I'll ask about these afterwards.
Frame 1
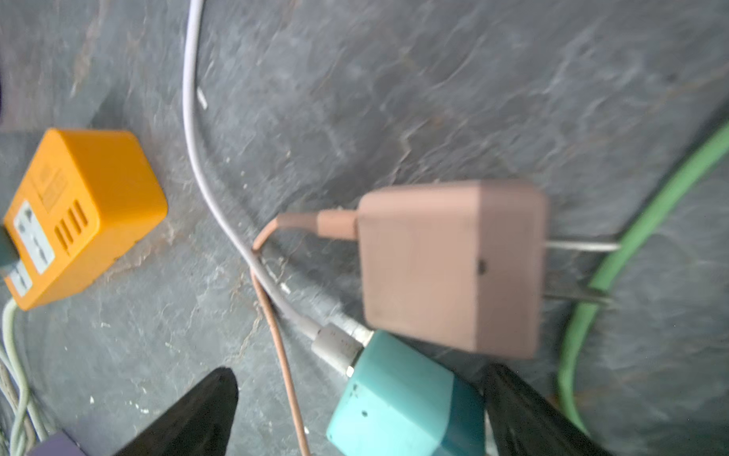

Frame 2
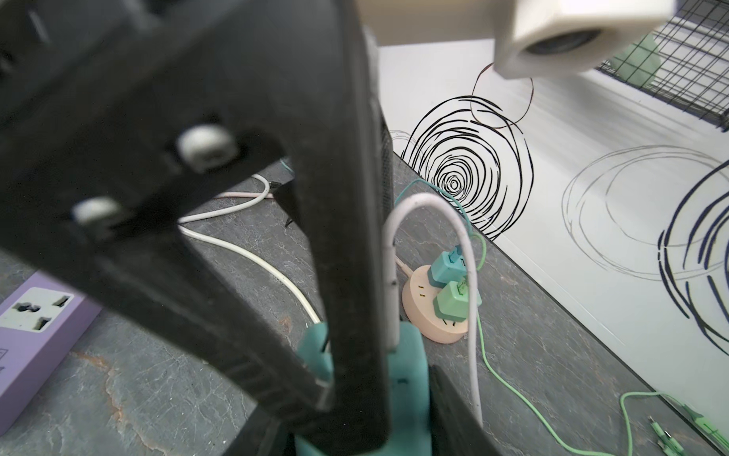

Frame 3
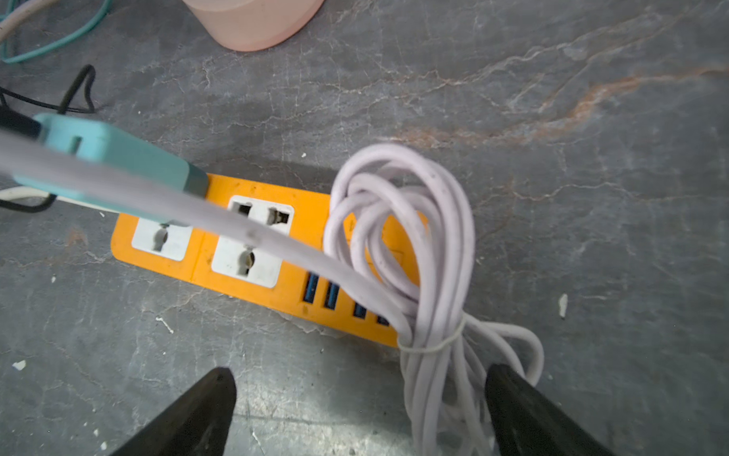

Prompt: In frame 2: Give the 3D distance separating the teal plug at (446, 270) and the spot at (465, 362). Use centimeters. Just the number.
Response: 11.3

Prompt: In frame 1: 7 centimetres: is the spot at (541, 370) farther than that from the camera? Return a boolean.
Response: true

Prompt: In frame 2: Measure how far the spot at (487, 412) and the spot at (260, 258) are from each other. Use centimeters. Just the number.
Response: 32.5

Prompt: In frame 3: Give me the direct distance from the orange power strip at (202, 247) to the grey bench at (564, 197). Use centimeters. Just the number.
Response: 16.7

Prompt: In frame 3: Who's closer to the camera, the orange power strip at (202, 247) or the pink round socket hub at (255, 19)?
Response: orange power strip

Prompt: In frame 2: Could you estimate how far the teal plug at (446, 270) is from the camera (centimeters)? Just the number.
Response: 35.2

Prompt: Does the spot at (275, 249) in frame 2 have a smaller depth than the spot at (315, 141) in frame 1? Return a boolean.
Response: false

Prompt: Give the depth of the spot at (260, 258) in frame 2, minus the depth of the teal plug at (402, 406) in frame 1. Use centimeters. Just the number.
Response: 26.4

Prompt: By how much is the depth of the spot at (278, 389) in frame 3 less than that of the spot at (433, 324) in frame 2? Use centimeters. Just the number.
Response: 20.3

